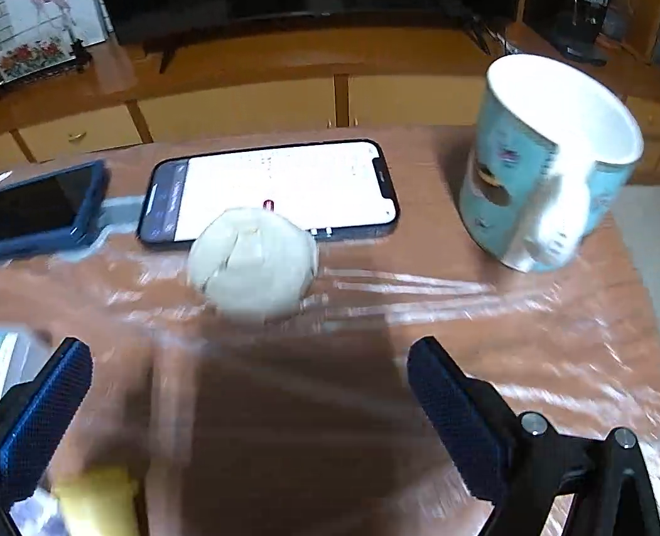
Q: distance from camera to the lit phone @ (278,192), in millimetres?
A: Approximately 211 millimetres.
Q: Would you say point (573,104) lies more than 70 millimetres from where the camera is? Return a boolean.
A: True
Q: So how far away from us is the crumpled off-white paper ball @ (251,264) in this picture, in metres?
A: Approximately 0.164 metres.
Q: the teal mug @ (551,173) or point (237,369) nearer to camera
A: The teal mug @ (551,173).
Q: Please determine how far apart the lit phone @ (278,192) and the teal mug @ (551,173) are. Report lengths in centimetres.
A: Approximately 14.2 centimetres.
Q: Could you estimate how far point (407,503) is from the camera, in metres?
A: Approximately 0.135 metres.
